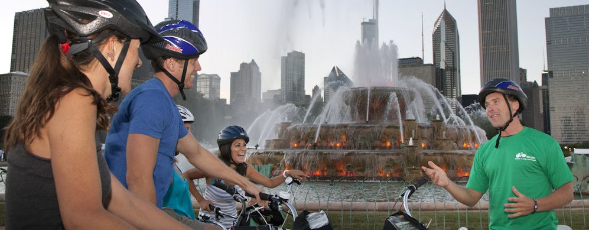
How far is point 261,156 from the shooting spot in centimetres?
2136

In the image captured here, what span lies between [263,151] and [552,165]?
1859 centimetres

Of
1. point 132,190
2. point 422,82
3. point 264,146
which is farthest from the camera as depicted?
point 422,82

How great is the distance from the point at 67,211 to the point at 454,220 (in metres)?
8.58

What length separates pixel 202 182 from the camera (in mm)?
19695

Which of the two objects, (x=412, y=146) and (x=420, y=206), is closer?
(x=420, y=206)

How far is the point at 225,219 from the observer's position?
417 centimetres

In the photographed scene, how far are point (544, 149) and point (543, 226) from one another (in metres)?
0.60

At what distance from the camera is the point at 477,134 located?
86.1ft

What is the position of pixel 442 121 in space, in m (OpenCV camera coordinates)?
(8.28, 0.37, 24.72)

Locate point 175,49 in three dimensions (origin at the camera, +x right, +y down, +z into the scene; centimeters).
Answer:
(-80, -44, 296)

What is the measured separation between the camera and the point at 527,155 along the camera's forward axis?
358cm

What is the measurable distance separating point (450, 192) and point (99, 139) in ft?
10.5

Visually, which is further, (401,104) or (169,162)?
(401,104)

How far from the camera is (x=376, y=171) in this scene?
20346 millimetres

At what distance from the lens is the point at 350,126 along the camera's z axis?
24215mm

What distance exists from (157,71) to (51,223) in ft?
5.43

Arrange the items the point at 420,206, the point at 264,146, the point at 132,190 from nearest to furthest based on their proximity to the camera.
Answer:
the point at 132,190 < the point at 420,206 < the point at 264,146

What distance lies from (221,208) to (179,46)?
2.25 m

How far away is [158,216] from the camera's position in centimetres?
178

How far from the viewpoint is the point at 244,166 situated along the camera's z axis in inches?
201

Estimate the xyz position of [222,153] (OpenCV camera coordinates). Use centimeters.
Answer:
(-82, 44, 500)

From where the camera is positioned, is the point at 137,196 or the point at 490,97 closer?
the point at 137,196
